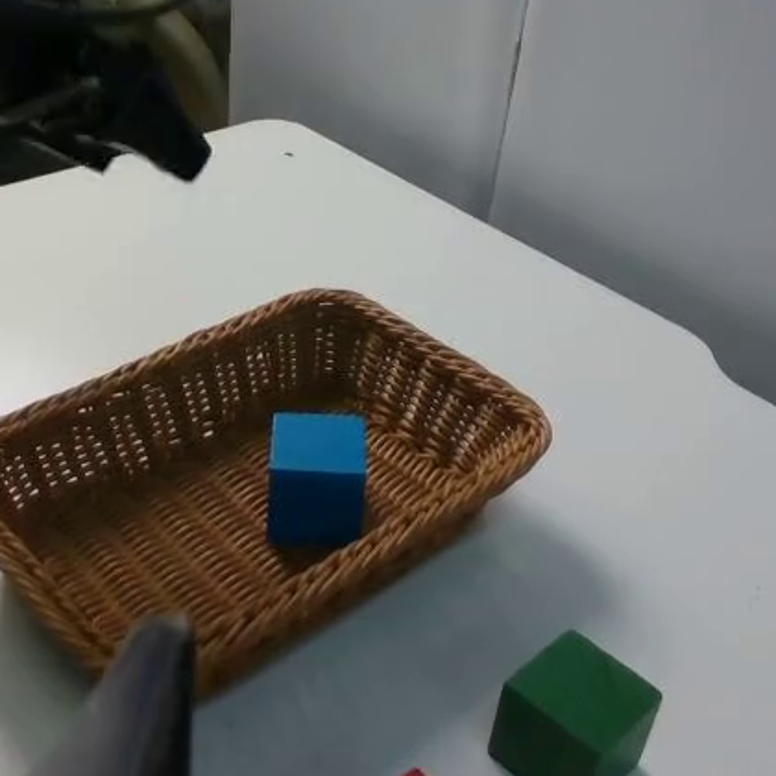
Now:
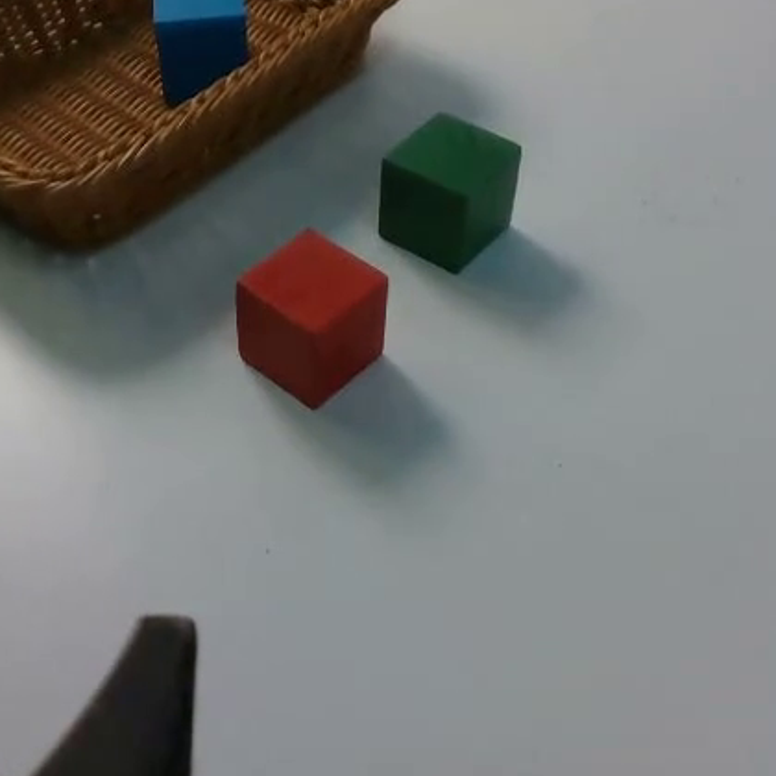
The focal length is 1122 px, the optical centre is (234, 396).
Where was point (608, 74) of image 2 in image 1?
[748, 578]
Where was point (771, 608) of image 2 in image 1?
out of view
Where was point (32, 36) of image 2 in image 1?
[139, 444]
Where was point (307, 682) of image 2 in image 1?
out of view
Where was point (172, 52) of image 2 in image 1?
[285, 496]
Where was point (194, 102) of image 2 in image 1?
[304, 580]
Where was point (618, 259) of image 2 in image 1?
out of view
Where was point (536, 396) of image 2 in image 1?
out of view
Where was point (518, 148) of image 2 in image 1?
[659, 695]
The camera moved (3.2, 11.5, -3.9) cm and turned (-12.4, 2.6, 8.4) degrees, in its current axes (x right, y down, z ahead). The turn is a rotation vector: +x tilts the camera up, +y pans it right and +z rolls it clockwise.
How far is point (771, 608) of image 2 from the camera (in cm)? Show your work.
Same point in image 1: out of view, so can't triangulate
Depth by eye ≈ 43.5 cm
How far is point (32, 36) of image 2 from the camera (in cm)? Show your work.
Same point in image 1: (139, 444)
Lens distortion: small
Corrected for the turn = (139, 444) rotated by (12.4, -2.6, -8.4) degrees = (76, 217)
Parallax in y = 217 - 36 = 181 px
Pixels from centre = 217 - 396 = -179 px
Depth = (focal length * move down - pixels from centre * move ahead) / parallax = (1122 * 11.5 - (-179) * (-3.9)) / 181 = (12903 - 698.1) / 181 = 12204.9 / 181 = 67.4 cm
